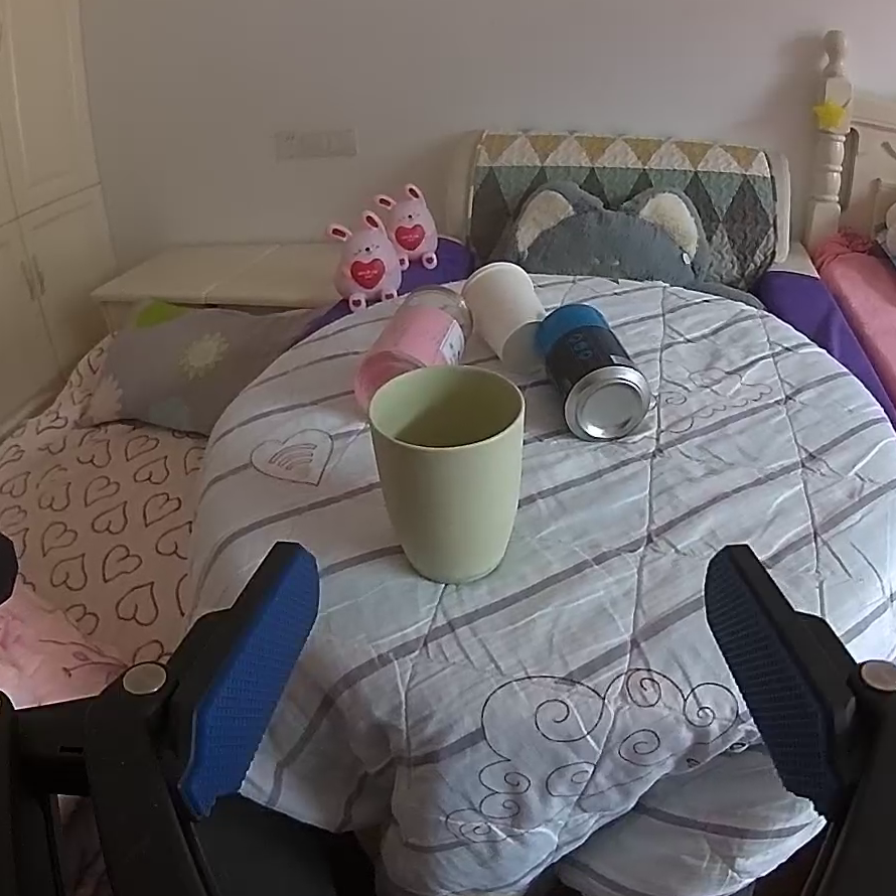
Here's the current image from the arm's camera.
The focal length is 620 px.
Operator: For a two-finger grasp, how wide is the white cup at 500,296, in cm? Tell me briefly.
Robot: From the image, the width of the white cup at 500,296 is estimated at 5.9 cm.
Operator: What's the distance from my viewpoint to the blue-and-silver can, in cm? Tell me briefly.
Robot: The camera is separated from the blue-and-silver can by 43.0 cm.
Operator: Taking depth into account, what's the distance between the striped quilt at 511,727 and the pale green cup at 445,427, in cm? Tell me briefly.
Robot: The striped quilt at 511,727 and the pale green cup at 445,427 are 16.5 cm apart.
